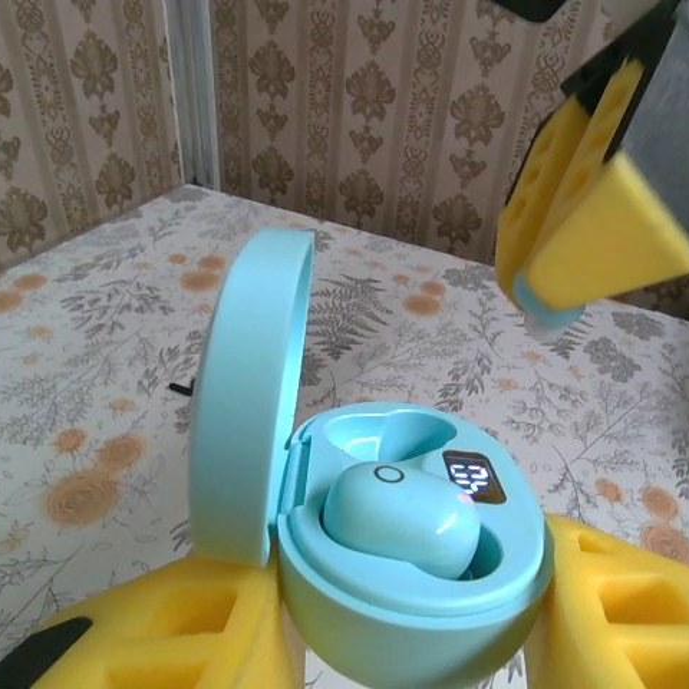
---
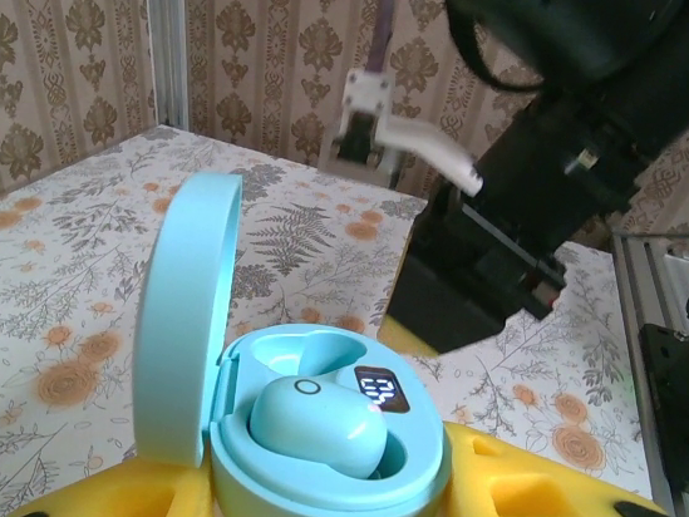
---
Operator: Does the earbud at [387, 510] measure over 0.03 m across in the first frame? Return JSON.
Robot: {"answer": false}
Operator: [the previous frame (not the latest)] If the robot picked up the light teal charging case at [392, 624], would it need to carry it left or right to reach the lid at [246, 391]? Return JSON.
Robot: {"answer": "left"}
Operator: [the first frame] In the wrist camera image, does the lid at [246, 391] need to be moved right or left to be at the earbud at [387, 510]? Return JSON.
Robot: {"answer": "right"}
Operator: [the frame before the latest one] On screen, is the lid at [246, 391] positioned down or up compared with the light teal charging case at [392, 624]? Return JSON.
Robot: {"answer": "up"}
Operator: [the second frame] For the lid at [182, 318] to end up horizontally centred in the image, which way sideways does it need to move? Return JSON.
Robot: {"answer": "right"}
